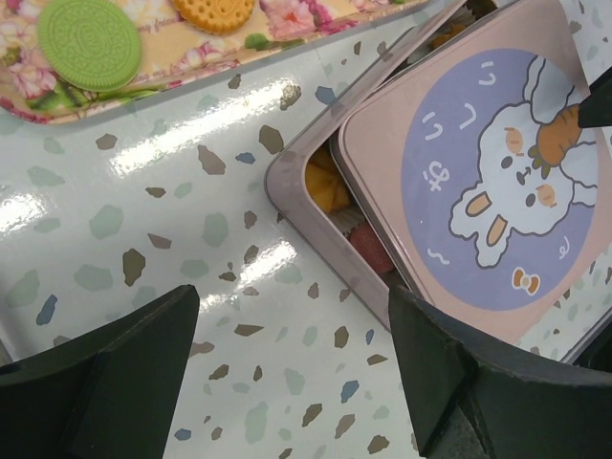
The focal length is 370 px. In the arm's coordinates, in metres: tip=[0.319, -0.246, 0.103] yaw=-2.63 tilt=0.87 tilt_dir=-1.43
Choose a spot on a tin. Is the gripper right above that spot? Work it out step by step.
Tin: pixel (373, 201)
Going straight down, the gripper lands at: (240, 265)
Offset right in the image ≈ 0.057 m
Offset up in the image ≈ 0.039 m
Image right, in the arm's axes = (cos(yaw), sin(yaw)) = (cos(-2.63), sin(-2.63)) = (-0.872, -0.490)
Image up, in the arm's axes = (-sin(yaw), cos(yaw)) = (0.490, -0.872)
Move = offset right * image right + offset up * image up = 0.057 * (-0.872, -0.490) + 0.039 * (0.490, -0.872) = (-0.031, -0.062) m
Goal = tip + move = (0.319, -0.246) + (-0.031, -0.062) = (0.288, -0.308) m
Length of the move = sqrt((-0.031)^2 + (-0.062)^2) = 0.069 m
Lined up (within 0.02 m)? 0.069 >= 0.02, so no
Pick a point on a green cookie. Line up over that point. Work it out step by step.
Green cookie: pixel (89, 43)
Going straight down, the gripper lands at: (240, 265)
Offset right in the image ≈ -0.077 m
Offset up in the image ≈ 0.114 m
Image right, in the arm's axes = (cos(yaw), sin(yaw)) = (cos(-2.63), sin(-2.63)) = (-0.872, -0.490)
Image up, in the arm's axes = (-sin(yaw), cos(yaw)) = (0.490, -0.872)
Move = offset right * image right + offset up * image up = -0.077 * (-0.872, -0.490) + 0.114 * (0.490, -0.872) = (0.123, -0.062) m
Goal = tip + move = (0.319, -0.246) + (0.123, -0.062) = (0.442, -0.308) m
Length of the move = sqrt(0.123^2 + (-0.062)^2) = 0.138 m
Already lined up (within 0.02 m)? 0.138 >= 0.02, so no
